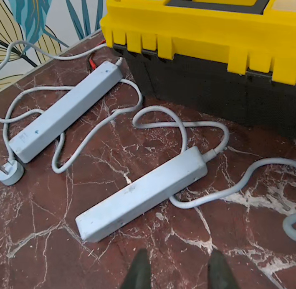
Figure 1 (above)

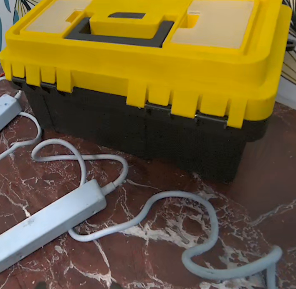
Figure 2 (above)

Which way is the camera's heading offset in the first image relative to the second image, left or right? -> left
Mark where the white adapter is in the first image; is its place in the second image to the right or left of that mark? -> left
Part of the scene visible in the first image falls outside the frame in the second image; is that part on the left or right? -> left
